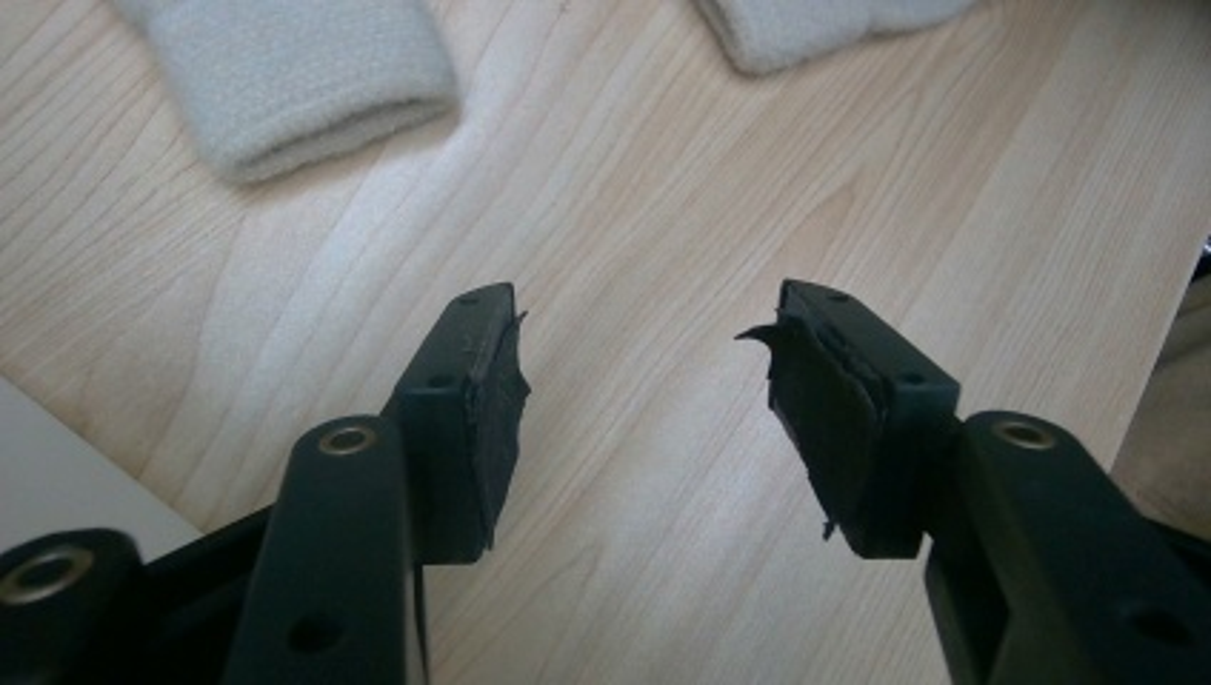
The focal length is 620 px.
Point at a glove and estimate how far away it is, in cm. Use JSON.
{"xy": [301, 78], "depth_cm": 16.7}
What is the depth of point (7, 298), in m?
0.161
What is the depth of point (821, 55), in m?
0.220
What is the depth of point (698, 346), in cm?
18.8
